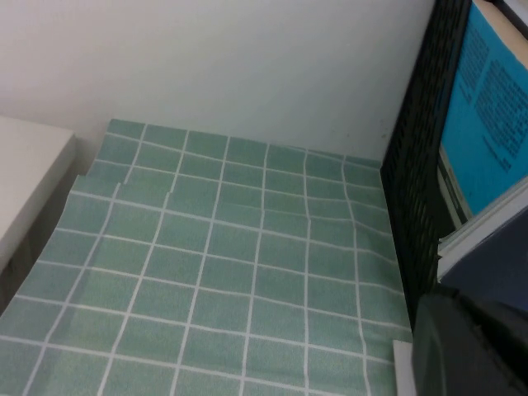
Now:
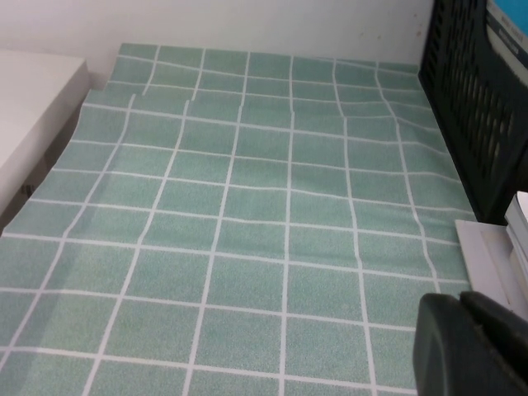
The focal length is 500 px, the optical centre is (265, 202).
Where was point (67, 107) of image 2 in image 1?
[53, 182]
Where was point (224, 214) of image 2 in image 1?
[192, 321]
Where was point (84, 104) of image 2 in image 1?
[71, 191]
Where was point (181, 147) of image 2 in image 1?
[158, 241]
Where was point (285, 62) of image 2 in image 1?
[262, 149]
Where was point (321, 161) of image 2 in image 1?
[284, 264]
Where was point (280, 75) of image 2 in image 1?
[256, 162]
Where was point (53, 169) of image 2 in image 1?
[38, 261]
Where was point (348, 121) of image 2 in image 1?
[312, 224]
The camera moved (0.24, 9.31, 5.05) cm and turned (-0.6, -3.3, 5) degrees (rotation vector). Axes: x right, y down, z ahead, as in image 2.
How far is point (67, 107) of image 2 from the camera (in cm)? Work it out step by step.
In image 1: (53, 182)
Lens distortion: small
Corrected for the turn = (53, 182) rotated by (0.6, 3.3, -5) degrees = (85, 194)
Shift in y = 194 − 107 = 87 px
Pixels from centre = 194 − 202 = -8 px
Depth = (focal length × move down − pixels from centre × move ahead) ÷ shift = (500 × 9.31 − (-8) × 5.05) ÷ 87 = (4655 − (-40.4)) ÷ 87 = 4695.4 ÷ 87 = 54.0 cm
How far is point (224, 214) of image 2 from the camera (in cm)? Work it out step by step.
In image 1: (192, 321)
Lens distortion: small
Corrected for the turn = (192, 321) rotated by (0.6, 3.3, -5) degrees = (232, 319)
Shift in y = 319 − 214 = 105 px
Pixels from centre = 319 − 202 = 117 px
Depth = (focal length × move down − pixels from centre × move ahead) ÷ shift = (500 × 9.31 − 117 × 5.05) ÷ 105 = (4655 − 590.85) ÷ 105 = 4064.15 ÷ 105 = 38.7 cm
